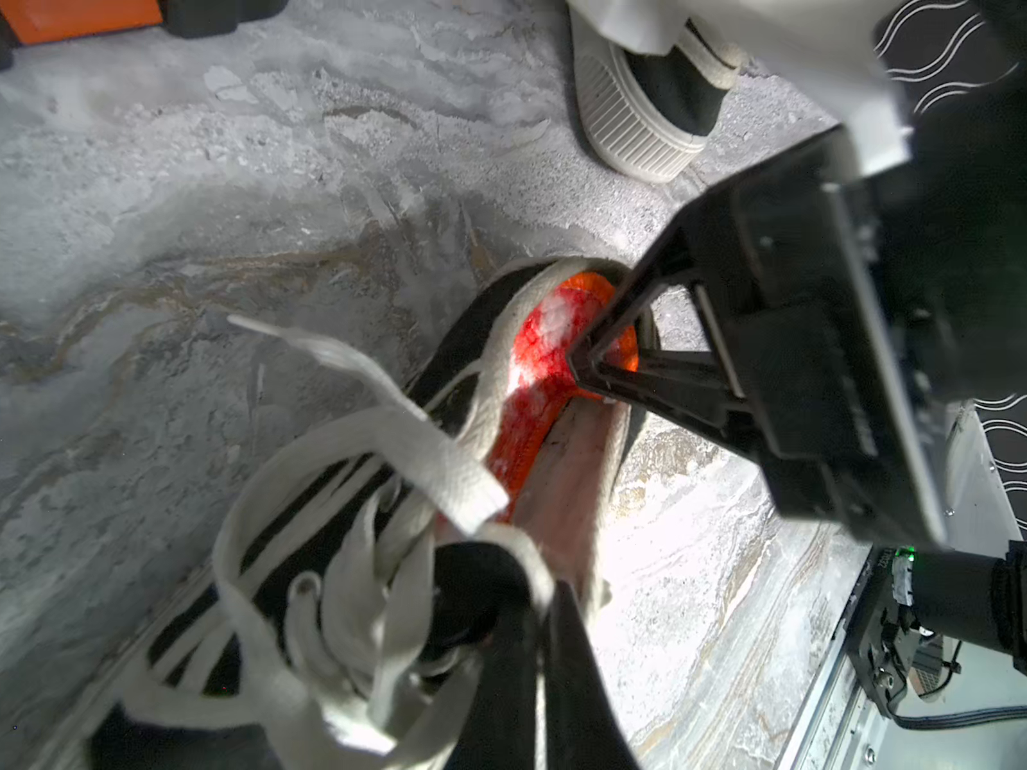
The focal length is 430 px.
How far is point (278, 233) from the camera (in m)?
0.161
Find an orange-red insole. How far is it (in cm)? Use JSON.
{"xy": [543, 389], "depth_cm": 16.0}
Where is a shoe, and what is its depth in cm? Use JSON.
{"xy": [651, 100], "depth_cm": 21.1}
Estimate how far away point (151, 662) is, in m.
0.103
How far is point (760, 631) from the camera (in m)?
0.277
